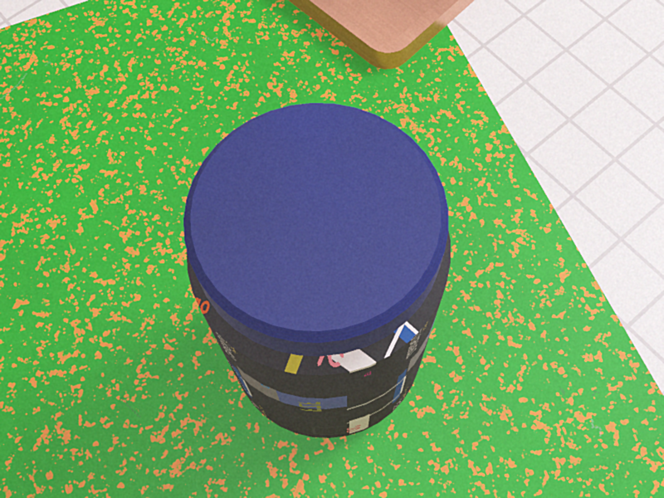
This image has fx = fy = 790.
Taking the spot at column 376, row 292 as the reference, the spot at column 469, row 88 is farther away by 15cm.
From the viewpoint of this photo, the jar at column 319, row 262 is 18cm away.
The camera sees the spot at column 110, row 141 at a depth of 32cm.
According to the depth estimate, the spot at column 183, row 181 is 31cm from the camera.
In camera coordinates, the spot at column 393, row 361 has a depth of 20cm.
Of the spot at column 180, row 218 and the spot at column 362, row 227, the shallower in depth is the spot at column 362, row 227.
